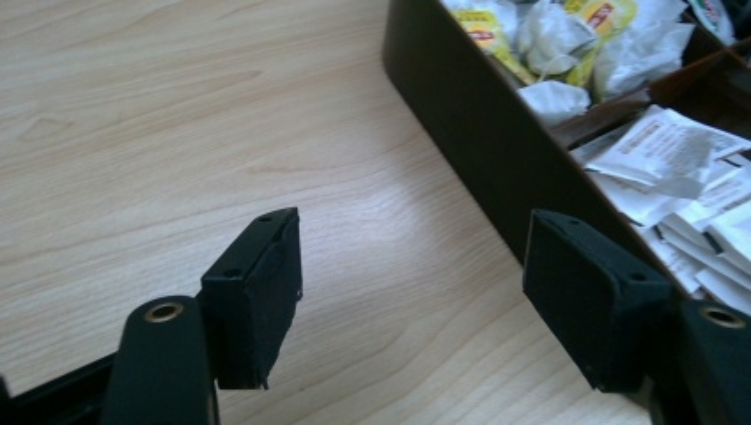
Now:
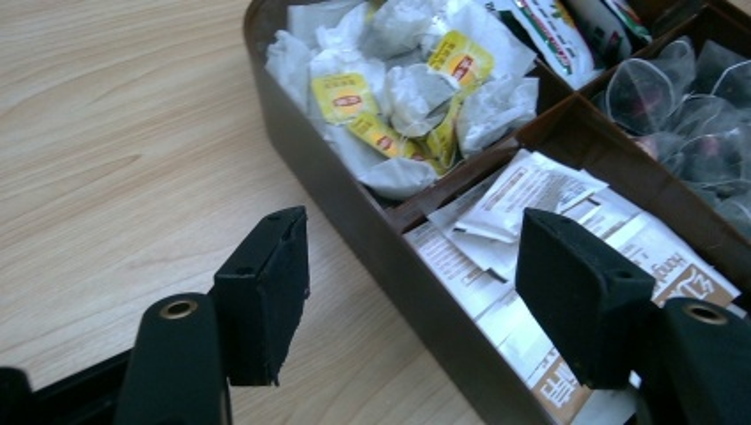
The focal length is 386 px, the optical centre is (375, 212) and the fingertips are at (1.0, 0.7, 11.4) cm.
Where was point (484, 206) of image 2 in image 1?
[621, 150]
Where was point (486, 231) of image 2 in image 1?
[621, 173]
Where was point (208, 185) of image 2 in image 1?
[325, 107]
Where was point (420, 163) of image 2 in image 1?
[574, 89]
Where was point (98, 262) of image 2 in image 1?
[220, 163]
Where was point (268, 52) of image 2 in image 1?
out of view
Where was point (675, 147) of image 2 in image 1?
out of view
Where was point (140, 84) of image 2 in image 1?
[264, 7]
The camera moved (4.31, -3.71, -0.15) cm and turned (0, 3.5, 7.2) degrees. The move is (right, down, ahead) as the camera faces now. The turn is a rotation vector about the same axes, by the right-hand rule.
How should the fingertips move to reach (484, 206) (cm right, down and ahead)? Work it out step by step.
Match in image 1: (621, 150)
Lens distortion: small
With the camera's turn undone = (621, 150) rotated by (0, -3.5, -7.2) degrees = (580, 124)
Parallax in x = 580 - 484 = 96 px
Pixels from centre = 580 - 375 = 205 px
Depth = (focal length * move right - pixels from centre * move ahead) / parallax = (386 * 4.31 - 205 * (-0.15)) / 96 = (1663.66 - (-30.75)) / 96 = 1694.41 / 96 = 17.7 cm
Right of the camera = (x - centre x) * depth / focal length = (484 - 375) * 17.7 / 386 = 5.0 cm
Down from the camera = (y - centre y) * depth / focal length = (206 - 212) * 17.7 / 386 = -0.3 cm
Offset = (right, down, depth) - fingertips = (5.0, -0.3, 17.7) - (1.0, 0.7, 11.4) = (4.0, -1.0, 6.3) cm
Would the fingertips close on that exact spot? no
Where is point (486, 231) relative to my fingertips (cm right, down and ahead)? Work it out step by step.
Match in image 1: (621, 173)
Lens distortion: small
With the camera's turn undone = (621, 173) rotated by (0, -3.5, -7.2) degrees = (583, 146)
Parallax in x = 583 - 486 = 97 px
Pixels from centre = 583 - 375 = 208 px
Depth = (focal length * move right - pixels from centre * move ahead) / parallax = (386 * 4.31 - 208 * (-0.15)) / 97 = (1663.66 - (-31.2)) / 97 = 1694.86 / 97 = 17.5 cm
Right of the camera = (x - centre x) * depth / focal length = (486 - 375) * 17.5 / 386 = 5.0 cm
Down from the camera = (y - centre y) * depth / focal length = (231 - 212) * 17.5 / 386 = 0.9 cm
Offset = (right, down, depth) - fingertips = (5.0, 0.9, 17.5) - (1.0, 0.7, 11.4) = (4.0, 0.2, 6.1) cm
Would the fingertips close on that exact spot? no
